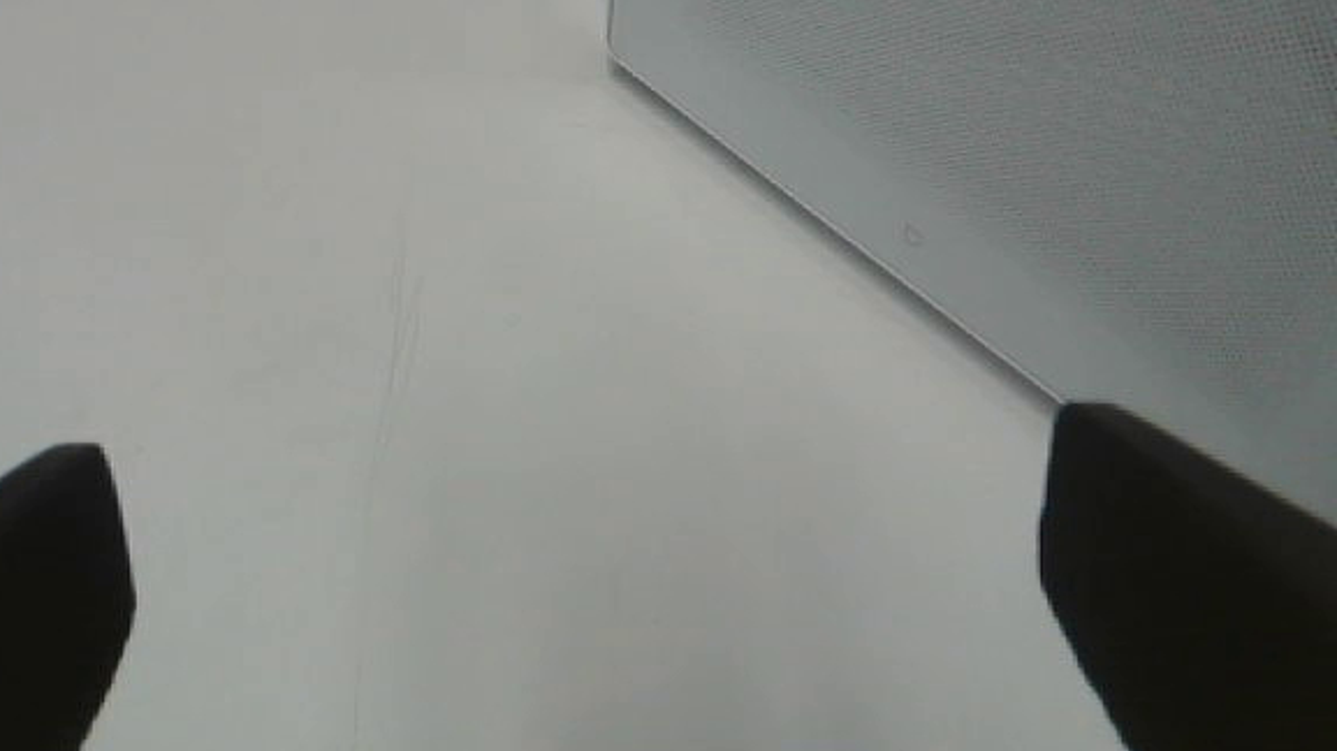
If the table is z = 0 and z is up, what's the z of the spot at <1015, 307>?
27 mm.
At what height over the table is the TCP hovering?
245 mm.
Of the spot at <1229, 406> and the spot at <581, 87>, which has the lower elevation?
The spot at <581, 87>.
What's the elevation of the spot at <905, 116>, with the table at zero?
77 mm.
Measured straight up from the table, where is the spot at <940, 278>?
15 mm.
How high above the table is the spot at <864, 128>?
60 mm.
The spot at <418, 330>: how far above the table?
0 mm.
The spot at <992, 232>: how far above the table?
53 mm.
